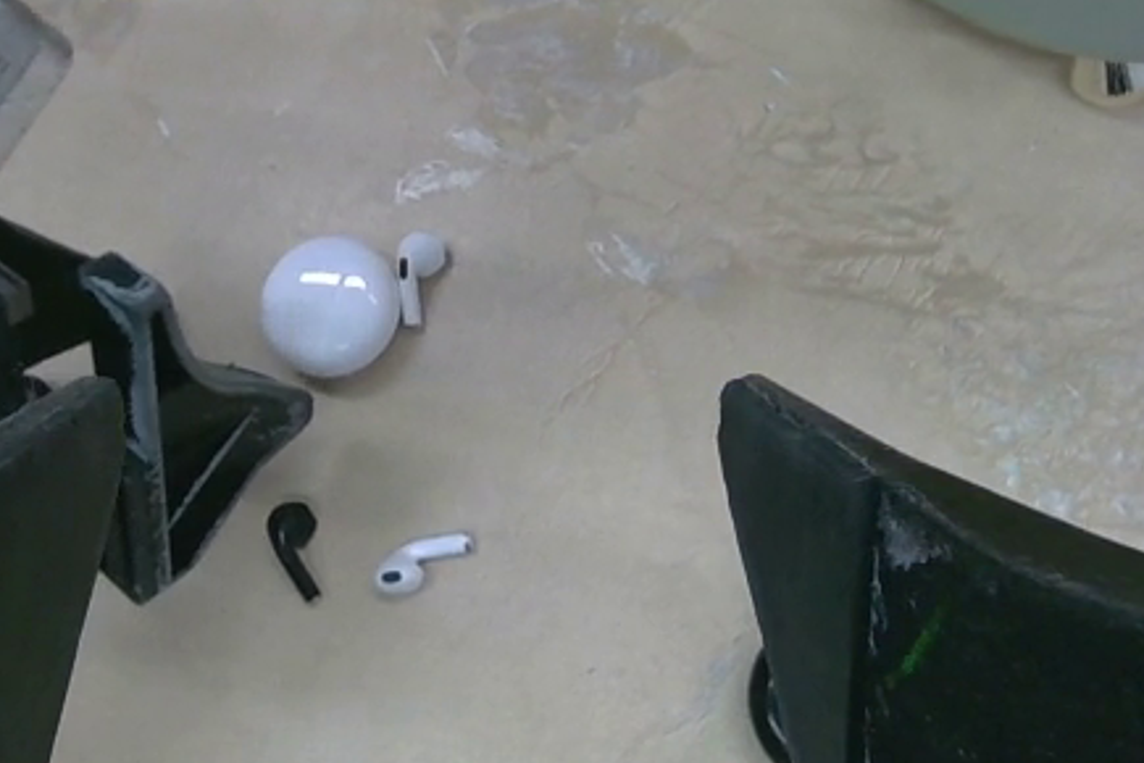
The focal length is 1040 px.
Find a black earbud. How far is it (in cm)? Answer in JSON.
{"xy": [290, 524], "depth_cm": 34.1}
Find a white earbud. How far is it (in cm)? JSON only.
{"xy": [401, 577], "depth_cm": 32.9}
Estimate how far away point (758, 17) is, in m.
0.362
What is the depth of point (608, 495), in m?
0.326
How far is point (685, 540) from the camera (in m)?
0.317
